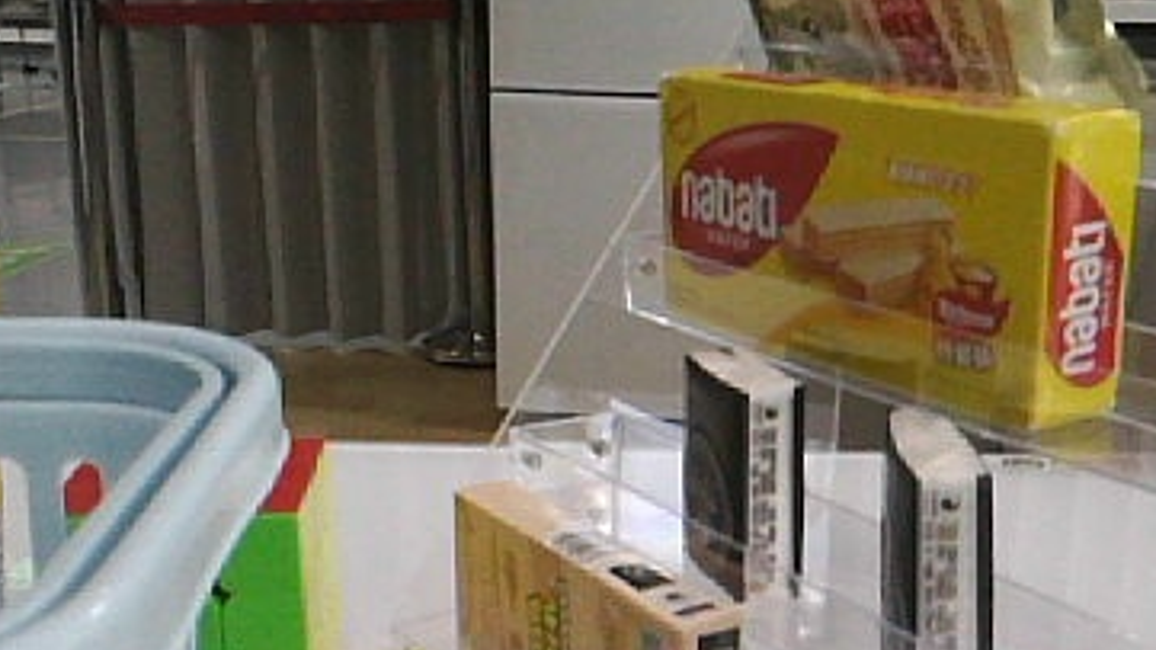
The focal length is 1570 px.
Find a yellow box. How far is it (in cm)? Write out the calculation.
Location: (914, 241)
Edges: (876, 380), (904, 90)
Size in the image = sqrt((904 - 876)**2 + (380 - 90)**2) = 291 px
Actual size ~ 9.4 cm
Depth = focal length * actual size / size in the image = 1570 * 9.4 / 291 = 50.7 cm
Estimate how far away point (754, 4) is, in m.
0.602
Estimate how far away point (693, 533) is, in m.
0.550
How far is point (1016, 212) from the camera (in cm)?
46.0
